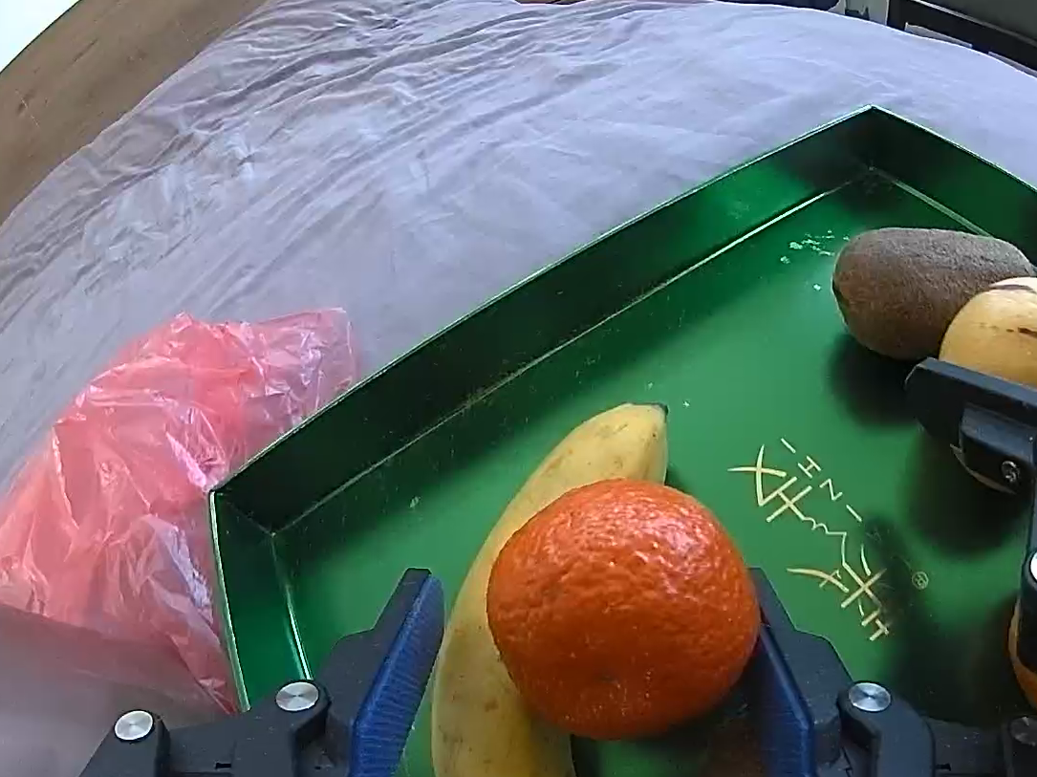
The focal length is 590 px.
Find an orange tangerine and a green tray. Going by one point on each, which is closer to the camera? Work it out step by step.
Orange tangerine: at (624, 610), depth: about 8.5 cm
Green tray: at (481, 350), depth: about 19.1 cm
Comparison: 8.5 < 19.1
Answer: orange tangerine
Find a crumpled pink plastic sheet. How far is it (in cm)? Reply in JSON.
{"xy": [118, 474], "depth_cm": 16.3}
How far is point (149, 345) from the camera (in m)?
0.193
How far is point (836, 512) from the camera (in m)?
0.142
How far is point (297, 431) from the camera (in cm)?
17.5
